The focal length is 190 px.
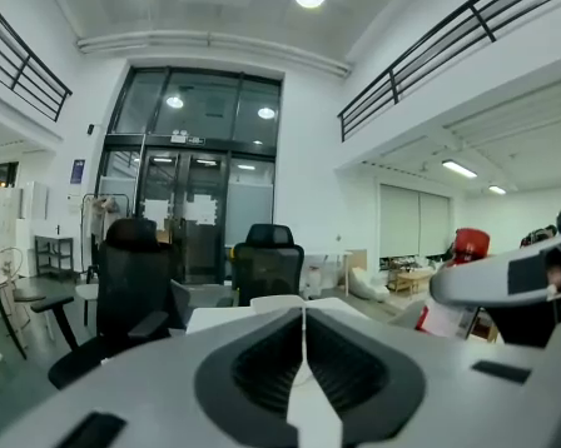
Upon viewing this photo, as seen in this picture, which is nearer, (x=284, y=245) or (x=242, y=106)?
(x=284, y=245)

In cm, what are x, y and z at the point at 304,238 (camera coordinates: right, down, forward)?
(44.5, 26.8, 345.4)

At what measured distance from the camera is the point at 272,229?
4.590ft

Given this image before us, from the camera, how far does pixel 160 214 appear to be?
3129 millimetres

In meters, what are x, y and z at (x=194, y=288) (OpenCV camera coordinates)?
(-1.500, 1.117, 3.129)

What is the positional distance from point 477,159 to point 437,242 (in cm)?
293.2

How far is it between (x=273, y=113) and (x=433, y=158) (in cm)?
345.3

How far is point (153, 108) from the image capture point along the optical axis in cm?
309.8

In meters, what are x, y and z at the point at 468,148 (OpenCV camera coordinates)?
(3.190, -1.301, 2.177)

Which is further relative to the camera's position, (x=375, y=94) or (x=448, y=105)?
(x=375, y=94)

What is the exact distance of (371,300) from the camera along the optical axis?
283.9 centimetres

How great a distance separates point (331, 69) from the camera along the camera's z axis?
338.4cm

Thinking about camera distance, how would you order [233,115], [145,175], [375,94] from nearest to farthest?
1. [375,94]
2. [145,175]
3. [233,115]

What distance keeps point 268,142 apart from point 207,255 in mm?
2478

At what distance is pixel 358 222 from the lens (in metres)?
3.77

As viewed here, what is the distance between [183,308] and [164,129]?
11.461 feet

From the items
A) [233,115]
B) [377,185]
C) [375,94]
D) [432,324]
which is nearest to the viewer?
[432,324]

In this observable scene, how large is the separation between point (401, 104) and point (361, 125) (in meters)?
1.19

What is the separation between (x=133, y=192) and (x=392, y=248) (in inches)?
219.59

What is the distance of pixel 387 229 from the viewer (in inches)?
159.36

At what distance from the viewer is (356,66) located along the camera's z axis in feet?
10.36

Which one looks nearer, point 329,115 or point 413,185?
point 329,115

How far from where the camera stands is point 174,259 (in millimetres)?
989
